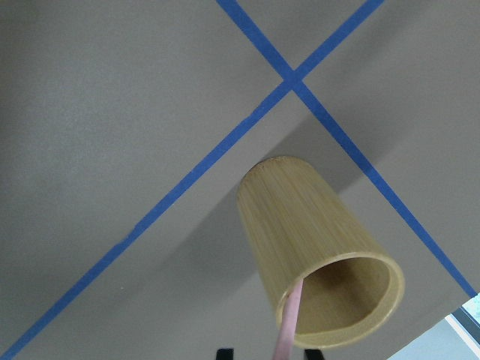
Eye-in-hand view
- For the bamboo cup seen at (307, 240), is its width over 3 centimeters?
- yes
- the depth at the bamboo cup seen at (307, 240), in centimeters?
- 20.1 centimeters
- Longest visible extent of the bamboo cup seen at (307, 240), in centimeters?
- 14.5 centimeters
